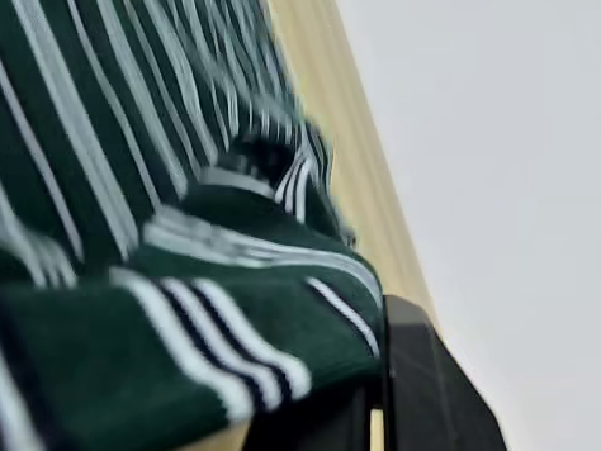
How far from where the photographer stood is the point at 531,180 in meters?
0.583

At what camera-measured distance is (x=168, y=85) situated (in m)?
0.201

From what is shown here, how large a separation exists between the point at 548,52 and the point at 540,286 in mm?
350

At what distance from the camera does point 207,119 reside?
217mm

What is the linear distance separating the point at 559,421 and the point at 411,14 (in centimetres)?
70.1

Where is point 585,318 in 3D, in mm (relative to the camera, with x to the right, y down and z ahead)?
(445, 144, 554)

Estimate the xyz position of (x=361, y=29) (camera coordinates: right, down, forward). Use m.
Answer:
(0.102, -0.314, 0.667)

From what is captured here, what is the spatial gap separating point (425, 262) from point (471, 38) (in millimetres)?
351

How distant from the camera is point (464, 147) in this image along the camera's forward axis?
2.020ft

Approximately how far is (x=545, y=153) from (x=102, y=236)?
2.077ft

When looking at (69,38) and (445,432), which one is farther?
(69,38)

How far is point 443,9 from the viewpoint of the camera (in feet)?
2.039

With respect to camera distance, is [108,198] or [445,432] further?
[108,198]

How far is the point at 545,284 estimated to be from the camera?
1.885 feet

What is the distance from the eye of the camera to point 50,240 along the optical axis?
0.117m

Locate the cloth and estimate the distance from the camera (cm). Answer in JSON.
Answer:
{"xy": [77, 179], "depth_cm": 13.8}

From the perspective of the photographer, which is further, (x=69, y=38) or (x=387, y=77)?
(x=387, y=77)

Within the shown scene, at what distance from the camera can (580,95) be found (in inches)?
22.00
